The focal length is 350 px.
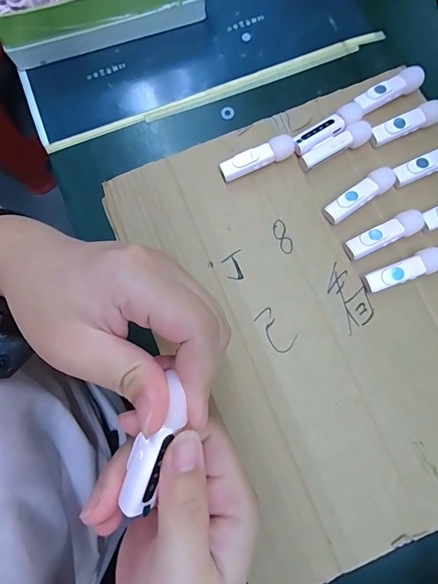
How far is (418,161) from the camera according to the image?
0.927 ft

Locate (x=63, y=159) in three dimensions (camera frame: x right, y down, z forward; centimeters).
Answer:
(-17.2, -14.7, 38.5)

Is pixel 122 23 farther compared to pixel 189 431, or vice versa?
pixel 122 23

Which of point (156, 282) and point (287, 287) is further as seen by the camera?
point (287, 287)

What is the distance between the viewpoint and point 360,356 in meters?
0.277

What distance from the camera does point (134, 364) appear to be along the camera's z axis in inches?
5.82

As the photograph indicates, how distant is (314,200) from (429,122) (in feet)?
0.384

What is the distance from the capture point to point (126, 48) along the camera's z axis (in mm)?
401

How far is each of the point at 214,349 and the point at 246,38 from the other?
0.399 meters

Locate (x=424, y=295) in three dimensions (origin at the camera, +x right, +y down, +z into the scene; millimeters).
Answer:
(165, 3, 282)

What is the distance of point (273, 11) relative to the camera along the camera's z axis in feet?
1.301

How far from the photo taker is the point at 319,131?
291 mm

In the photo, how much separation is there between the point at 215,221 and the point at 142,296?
0.568 ft

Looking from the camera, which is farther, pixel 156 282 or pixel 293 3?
pixel 293 3

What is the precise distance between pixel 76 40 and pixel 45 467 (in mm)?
419

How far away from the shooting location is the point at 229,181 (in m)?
0.302

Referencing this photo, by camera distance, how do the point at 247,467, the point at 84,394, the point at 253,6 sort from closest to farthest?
1. the point at 247,467
2. the point at 84,394
3. the point at 253,6

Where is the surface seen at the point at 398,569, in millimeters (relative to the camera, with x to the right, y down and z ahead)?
(164, 252, 332)

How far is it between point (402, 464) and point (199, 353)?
216 mm

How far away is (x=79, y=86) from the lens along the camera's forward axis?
0.397 metres

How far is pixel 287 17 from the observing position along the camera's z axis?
394 mm

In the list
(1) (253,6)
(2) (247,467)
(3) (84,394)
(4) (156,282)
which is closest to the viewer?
(4) (156,282)

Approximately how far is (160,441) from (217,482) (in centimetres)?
3.7
